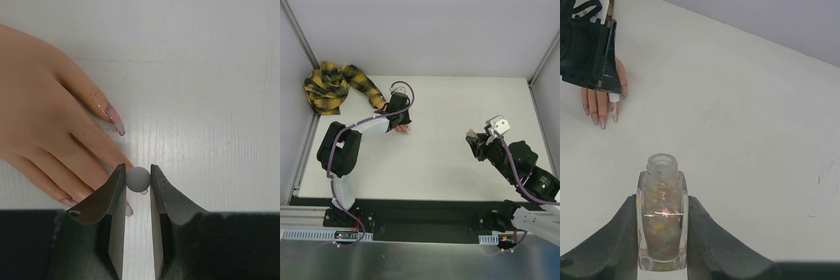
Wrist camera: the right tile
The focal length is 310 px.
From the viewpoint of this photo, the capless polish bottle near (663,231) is 12.0cm away.
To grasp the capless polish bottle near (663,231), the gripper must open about 1.9cm.
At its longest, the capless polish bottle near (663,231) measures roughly 4.8cm.
